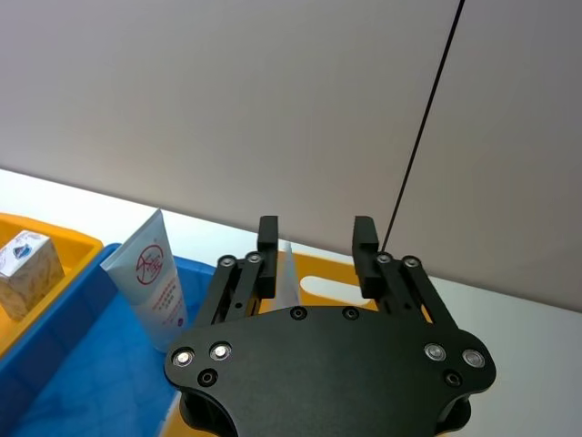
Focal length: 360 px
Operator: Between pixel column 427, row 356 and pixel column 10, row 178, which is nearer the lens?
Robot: pixel column 427, row 356
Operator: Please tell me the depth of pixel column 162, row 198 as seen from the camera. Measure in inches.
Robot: 22.3 inches
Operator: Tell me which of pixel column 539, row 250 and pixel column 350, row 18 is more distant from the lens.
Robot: pixel column 539, row 250
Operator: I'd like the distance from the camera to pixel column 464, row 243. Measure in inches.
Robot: 18.6 inches
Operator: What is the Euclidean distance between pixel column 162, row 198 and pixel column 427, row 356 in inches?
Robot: 20.5 inches
